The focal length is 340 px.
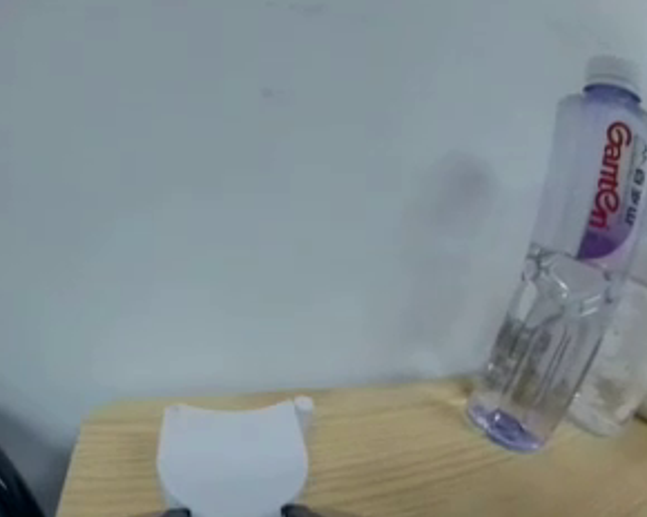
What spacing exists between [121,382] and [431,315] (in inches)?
8.44

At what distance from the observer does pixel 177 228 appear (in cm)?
16.4

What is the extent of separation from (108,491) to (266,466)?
0.252 ft

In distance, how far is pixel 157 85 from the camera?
0.481ft

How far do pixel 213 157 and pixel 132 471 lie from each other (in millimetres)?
159

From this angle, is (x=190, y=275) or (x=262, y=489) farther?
(x=190, y=275)

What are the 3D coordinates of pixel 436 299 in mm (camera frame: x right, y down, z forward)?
(80, 27, 243)

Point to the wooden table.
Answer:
(558, 498)

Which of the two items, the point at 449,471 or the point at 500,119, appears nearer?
the point at 449,471

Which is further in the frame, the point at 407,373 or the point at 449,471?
the point at 407,373

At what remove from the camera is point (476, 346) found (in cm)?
27.3

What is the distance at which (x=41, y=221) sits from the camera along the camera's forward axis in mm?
133

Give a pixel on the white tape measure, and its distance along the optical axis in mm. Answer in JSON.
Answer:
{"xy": [235, 462], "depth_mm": 94}

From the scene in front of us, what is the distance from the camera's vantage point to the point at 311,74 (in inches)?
6.92

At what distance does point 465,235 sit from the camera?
0.788ft

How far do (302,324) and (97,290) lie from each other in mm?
122

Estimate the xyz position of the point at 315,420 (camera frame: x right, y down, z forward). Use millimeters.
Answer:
(-1, 92, 182)

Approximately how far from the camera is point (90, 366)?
156 millimetres

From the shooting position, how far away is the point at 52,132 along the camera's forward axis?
12.9cm
